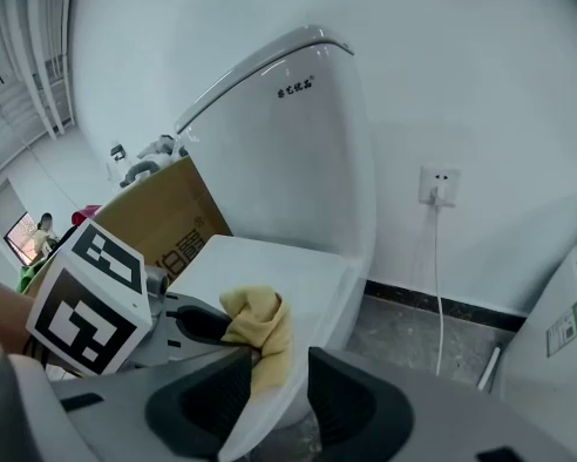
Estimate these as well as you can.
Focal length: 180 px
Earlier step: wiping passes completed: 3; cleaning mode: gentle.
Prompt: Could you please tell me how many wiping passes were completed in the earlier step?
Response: 3 passes

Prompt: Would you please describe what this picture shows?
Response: A gripper with marker patterns is near a folded cloth on a white toilet, with a cardboard box behind it and a plugged-in cable on the wall.

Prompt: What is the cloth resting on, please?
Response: A white toilet

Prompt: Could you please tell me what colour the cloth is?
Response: Yellow

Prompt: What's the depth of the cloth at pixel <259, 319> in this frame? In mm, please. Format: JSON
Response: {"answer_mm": 156}

